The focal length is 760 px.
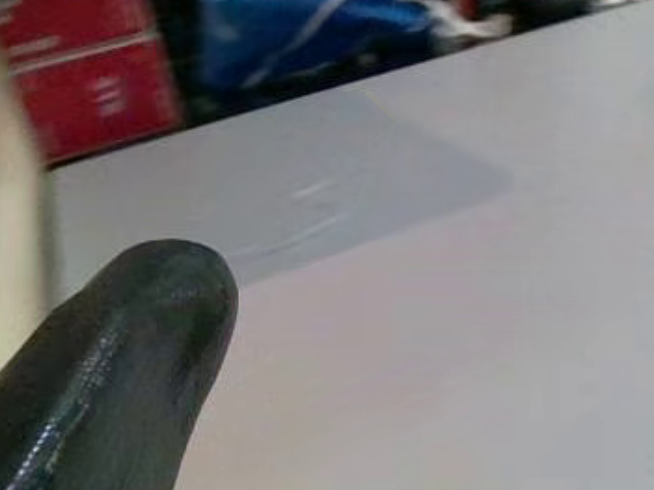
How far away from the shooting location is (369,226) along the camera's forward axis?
51.0 centimetres

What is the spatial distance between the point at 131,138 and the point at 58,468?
82.4cm

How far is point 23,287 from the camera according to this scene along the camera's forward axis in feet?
1.598

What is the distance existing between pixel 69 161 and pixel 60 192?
0.416ft

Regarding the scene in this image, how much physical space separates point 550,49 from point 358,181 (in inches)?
14.42

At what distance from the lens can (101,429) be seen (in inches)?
2.73

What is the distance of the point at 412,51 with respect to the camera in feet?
3.084

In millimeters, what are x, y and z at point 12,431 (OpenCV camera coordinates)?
(-25, 15, 64)

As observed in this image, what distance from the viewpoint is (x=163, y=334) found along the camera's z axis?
0.082 m

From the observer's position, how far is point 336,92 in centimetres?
83.4

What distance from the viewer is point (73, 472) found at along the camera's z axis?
65 mm

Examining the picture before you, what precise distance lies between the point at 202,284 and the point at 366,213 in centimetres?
43.9

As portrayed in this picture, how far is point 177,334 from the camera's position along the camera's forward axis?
8.6cm

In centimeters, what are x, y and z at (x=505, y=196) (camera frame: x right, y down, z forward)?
(12.2, -3.3, 50.7)

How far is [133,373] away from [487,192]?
1.524ft

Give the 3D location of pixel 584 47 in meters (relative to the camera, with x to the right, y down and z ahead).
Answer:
(0.284, -0.219, 0.802)

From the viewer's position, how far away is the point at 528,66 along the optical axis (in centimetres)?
78.5
